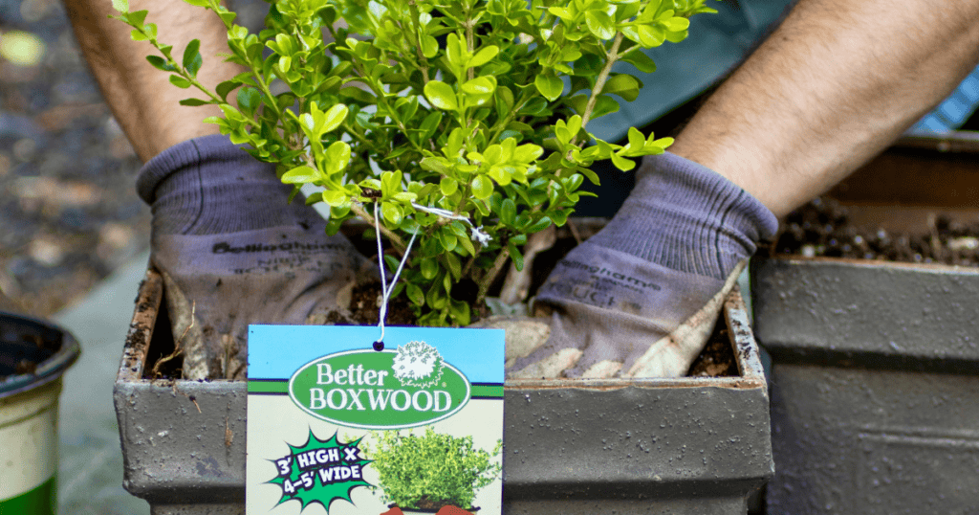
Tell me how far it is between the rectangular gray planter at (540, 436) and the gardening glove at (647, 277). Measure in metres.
0.143 metres
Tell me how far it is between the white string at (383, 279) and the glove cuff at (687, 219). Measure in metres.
0.217 metres
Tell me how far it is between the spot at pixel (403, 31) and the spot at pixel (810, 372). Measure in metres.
0.396 metres
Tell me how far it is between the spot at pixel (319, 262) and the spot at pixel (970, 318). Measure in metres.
0.444 metres
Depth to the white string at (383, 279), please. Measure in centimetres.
50.2 centimetres
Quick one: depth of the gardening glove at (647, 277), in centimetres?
60.7 centimetres
